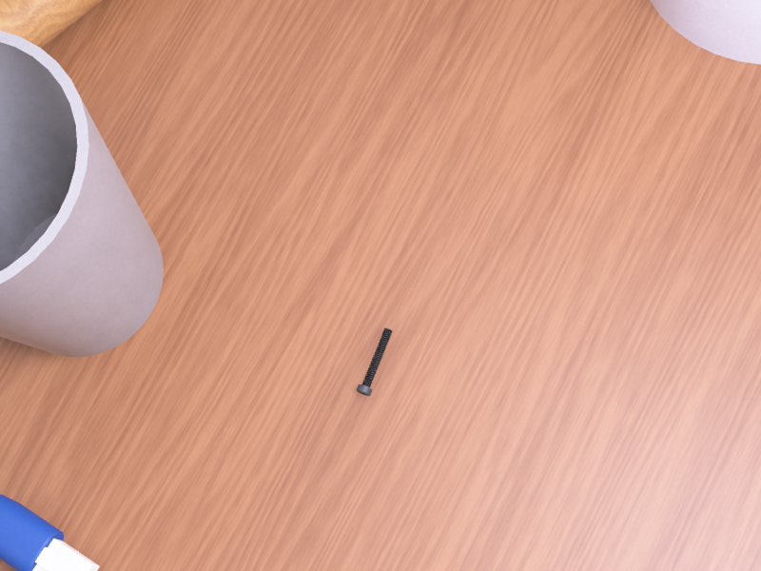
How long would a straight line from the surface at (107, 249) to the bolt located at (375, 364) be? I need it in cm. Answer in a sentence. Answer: Measured in 3D, the distance from the surface at (107, 249) to the bolt located at (375, 364) is 9.1 cm.
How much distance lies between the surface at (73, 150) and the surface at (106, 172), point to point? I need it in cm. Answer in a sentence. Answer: The surface at (73, 150) and the surface at (106, 172) are 5.1 cm apart.
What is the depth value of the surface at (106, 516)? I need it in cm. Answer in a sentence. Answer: Relative to the camera, the surface at (106, 516) sits at a depth of 39.7 cm.
